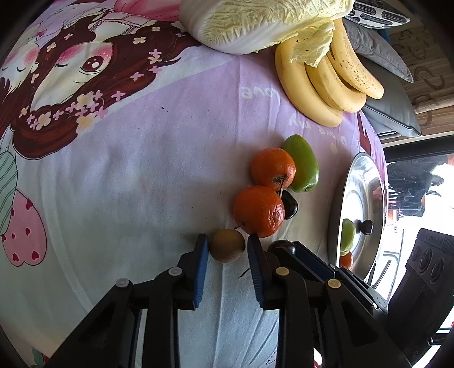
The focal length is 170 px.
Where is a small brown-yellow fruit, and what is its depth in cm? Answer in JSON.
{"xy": [227, 245], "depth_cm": 11.9}
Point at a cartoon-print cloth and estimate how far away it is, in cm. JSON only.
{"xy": [128, 170], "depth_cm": 10.6}
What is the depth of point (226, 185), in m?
0.138
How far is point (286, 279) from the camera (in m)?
0.073
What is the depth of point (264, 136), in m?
0.156
